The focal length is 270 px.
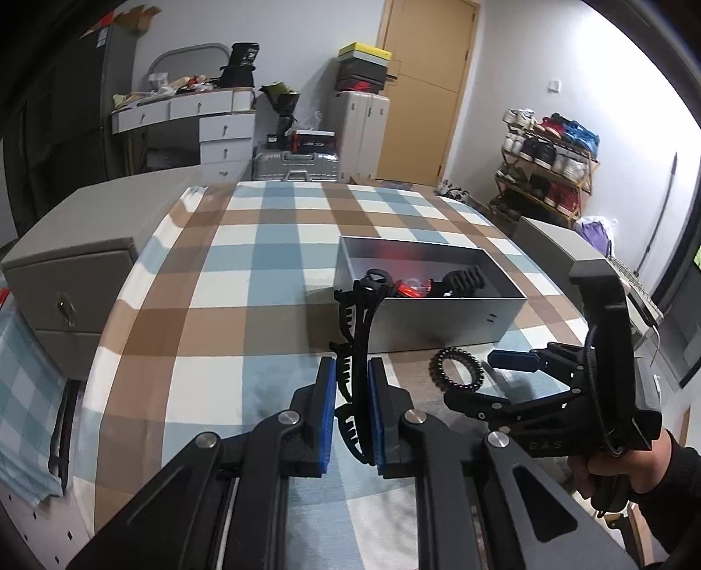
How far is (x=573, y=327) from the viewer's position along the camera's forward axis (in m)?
0.319

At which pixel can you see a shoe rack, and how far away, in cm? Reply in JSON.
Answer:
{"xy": [548, 154], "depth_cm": 105.6}

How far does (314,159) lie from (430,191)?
1.321m

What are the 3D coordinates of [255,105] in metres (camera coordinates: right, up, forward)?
(-0.669, 1.361, 1.440)

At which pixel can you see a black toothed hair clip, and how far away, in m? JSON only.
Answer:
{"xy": [357, 333], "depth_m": 0.128}

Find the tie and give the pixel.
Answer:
(458, 367)

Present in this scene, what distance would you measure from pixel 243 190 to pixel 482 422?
56.1 cm

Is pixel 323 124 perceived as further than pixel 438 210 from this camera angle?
Yes

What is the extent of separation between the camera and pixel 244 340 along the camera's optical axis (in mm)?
223

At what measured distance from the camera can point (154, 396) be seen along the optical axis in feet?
0.528

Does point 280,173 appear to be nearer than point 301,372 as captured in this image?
No

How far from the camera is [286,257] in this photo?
1.089 ft

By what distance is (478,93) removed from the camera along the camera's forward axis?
1681 mm

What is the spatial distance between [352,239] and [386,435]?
217 millimetres

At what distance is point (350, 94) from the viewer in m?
1.260

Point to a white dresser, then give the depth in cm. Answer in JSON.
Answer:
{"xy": [215, 127], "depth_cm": 118.3}

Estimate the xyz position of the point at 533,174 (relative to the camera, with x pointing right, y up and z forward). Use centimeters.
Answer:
(115.3, 79.5, 128.4)

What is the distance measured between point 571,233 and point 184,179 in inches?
40.18

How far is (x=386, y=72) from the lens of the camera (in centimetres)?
127.7

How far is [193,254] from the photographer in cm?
30.8

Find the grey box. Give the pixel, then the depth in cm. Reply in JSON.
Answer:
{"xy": [438, 322], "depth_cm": 22.5}
